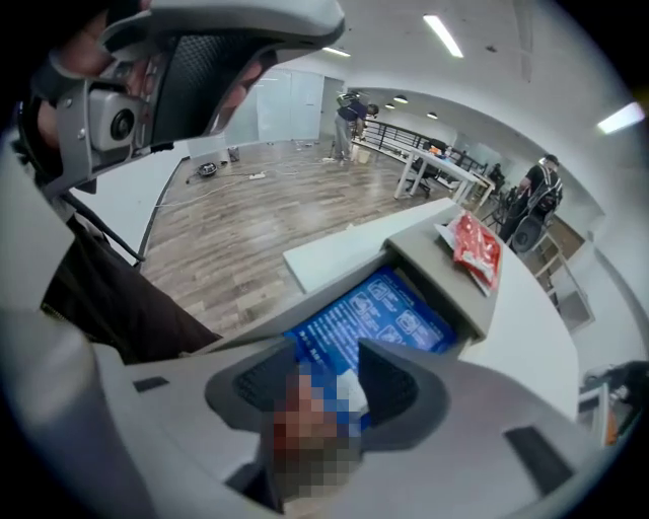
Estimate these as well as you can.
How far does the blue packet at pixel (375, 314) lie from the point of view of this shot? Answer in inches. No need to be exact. roughly 5 inches
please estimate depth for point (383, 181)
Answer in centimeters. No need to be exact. roughly 242 centimeters
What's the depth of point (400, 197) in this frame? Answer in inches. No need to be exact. roughly 82 inches
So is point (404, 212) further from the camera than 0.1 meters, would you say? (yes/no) yes
